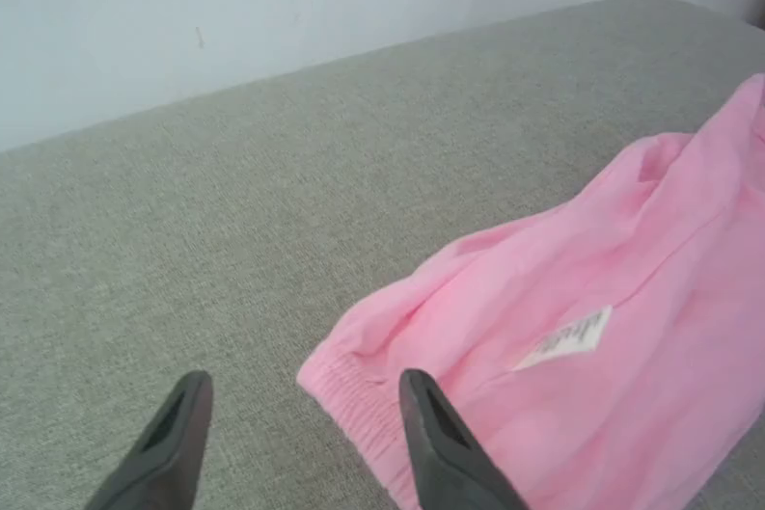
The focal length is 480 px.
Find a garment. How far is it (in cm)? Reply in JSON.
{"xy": [732, 239], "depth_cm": 22.0}
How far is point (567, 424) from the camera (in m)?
0.162
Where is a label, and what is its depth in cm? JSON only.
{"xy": [578, 338], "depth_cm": 18.4}
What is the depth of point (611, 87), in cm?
35.7
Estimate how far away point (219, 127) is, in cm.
33.0
